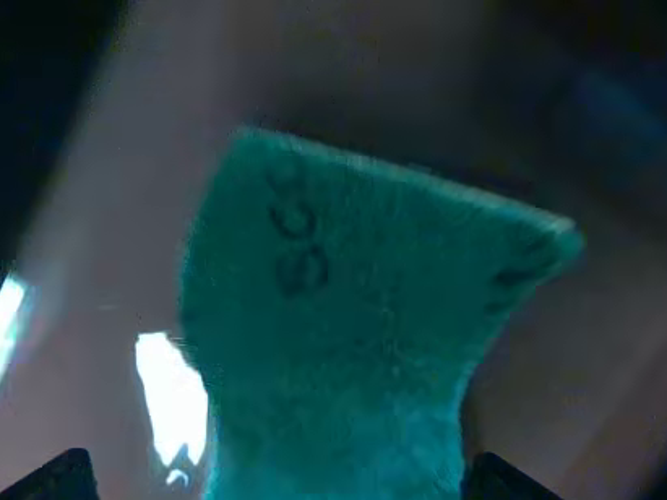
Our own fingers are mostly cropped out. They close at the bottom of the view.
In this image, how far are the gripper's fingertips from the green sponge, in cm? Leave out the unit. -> 4.3
